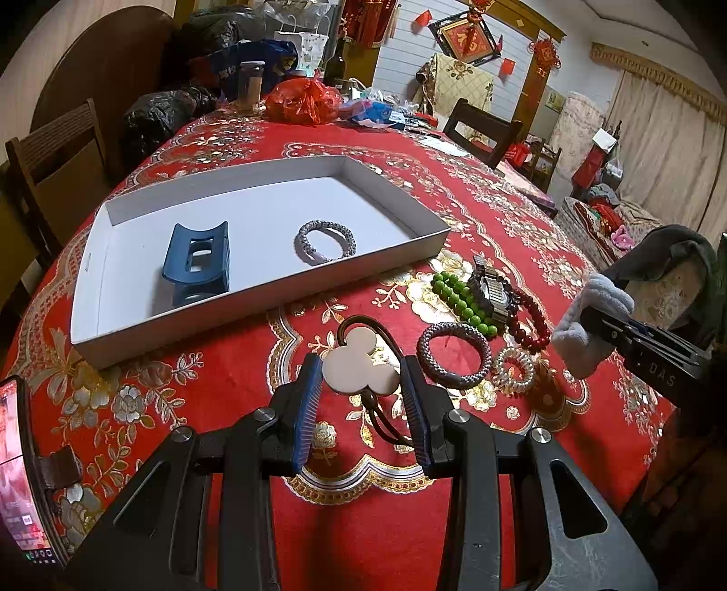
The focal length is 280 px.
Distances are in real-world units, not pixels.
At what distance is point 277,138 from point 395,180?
0.282 m

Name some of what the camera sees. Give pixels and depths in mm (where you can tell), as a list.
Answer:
- white tray (273, 298): 189 mm
- clear coil tie (514, 366)
- green bead bracelet (459, 296)
- metal watch band (493, 291)
- phone (21, 473)
- dark red bead bracelet (534, 318)

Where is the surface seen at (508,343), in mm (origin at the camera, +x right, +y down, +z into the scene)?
(133, 40, 222)

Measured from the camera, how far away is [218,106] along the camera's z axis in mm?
860

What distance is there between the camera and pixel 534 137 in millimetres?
2501

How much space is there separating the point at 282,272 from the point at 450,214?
26.3cm

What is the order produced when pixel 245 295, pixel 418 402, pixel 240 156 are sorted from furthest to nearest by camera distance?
pixel 240 156
pixel 245 295
pixel 418 402

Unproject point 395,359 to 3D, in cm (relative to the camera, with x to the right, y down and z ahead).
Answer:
(2.3, 4.0, 17.7)

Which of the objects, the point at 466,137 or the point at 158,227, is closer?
the point at 158,227

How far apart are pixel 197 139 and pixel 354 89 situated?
66.0cm

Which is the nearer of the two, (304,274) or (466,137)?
(304,274)

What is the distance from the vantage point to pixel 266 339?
0.183 metres

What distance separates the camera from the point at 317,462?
0.133 meters

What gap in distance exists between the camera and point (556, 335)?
0.177 metres

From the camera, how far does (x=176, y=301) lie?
182 millimetres

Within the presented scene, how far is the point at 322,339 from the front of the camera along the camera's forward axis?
192mm

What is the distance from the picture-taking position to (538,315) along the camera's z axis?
24.8 centimetres

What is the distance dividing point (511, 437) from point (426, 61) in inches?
125.37
